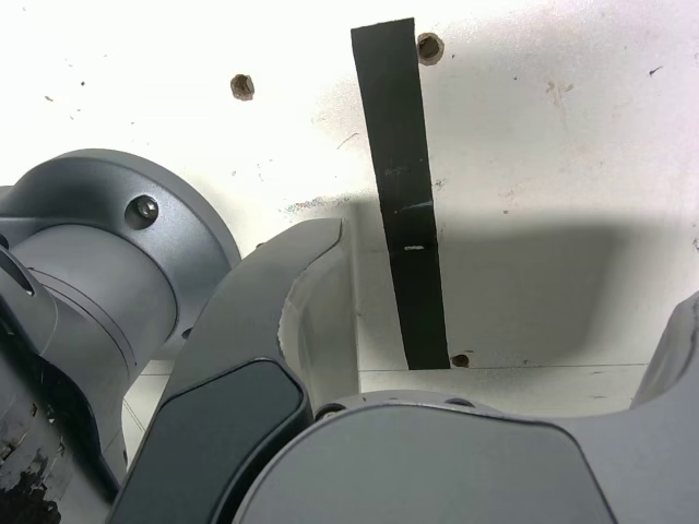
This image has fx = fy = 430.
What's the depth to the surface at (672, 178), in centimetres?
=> Depth: 14.4 centimetres.
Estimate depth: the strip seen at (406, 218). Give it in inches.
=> That's 6.6 inches.
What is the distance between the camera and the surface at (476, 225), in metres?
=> It's roughly 0.164 metres from the lens.
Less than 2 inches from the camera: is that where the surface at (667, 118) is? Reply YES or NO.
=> NO
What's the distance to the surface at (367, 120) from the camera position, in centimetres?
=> I'd say 14.8 centimetres.
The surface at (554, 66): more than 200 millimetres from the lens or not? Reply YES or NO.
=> NO
